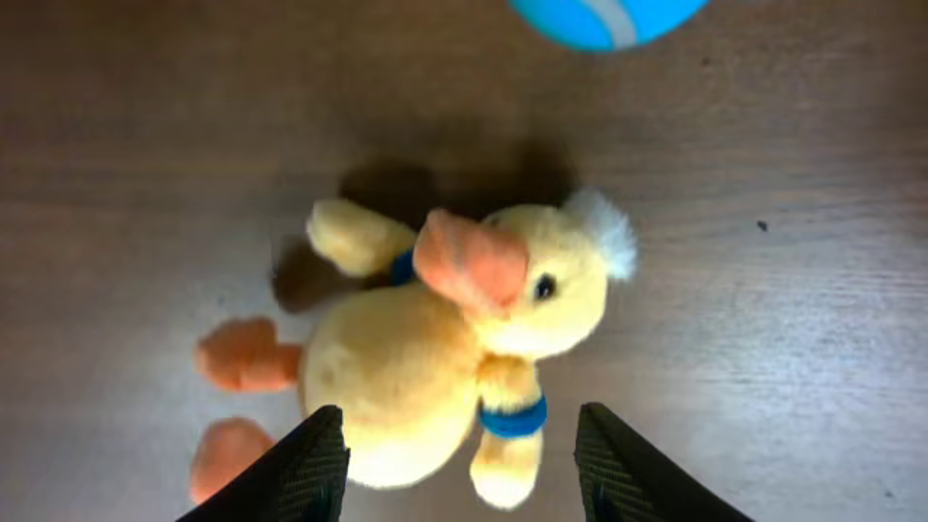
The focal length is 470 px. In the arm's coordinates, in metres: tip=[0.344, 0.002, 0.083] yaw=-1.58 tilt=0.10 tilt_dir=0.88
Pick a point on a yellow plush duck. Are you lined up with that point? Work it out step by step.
Yellow plush duck: pixel (424, 350)
Where the gripper would land: (476, 315)
Gap right in the image ≈ -0.015 m
Gap up in the image ≈ -0.009 m
Image right, in the arm's axes = (cos(yaw), sin(yaw)) = (cos(-1.58), sin(-1.58)) = (-0.009, -1.000)
Image up, in the arm's axes = (-sin(yaw), cos(yaw)) = (1.000, -0.009)
Move = gap right × image right + gap up × image up = -0.015 × (-0.009, -1.000) + (-0.009) × (1.000, -0.009) = (-0.009, 0.015) m
New position = tip + move = (0.344, 0.002) + (-0.009, 0.015) = (0.335, 0.017) m
Length of the move = √((-0.009)² + 0.015²) = 0.017 m
Lined up (within 0.02 m)? 0.017 < 0.02, so yes
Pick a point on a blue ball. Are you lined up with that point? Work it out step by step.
Blue ball: pixel (590, 23)
Where the gripper would land: (476, 315)
Gap right in the image ≈ 0.025 m
Gap up in the image ≈ 0.077 m
Image right, in the arm's axes = (cos(yaw), sin(yaw)) = (cos(-1.58), sin(-1.58)) = (-0.009, -1.000)
Image up, in the arm's axes = (-sin(yaw), cos(yaw)) = (1.000, -0.009)
Move = gap right × image right + gap up × image up = 0.025 × (-0.009, -1.000) + 0.077 × (1.000, -0.009) = (0.077, -0.026) m
New position = tip + move = (0.344, 0.002) + (0.077, -0.026) = (0.421, -0.024) m
Length of the move = √(0.077² + (-0.026)²) = 0.081 m
Lined up (within 0.02 m)? 0.081 ≥ 0.02, so no
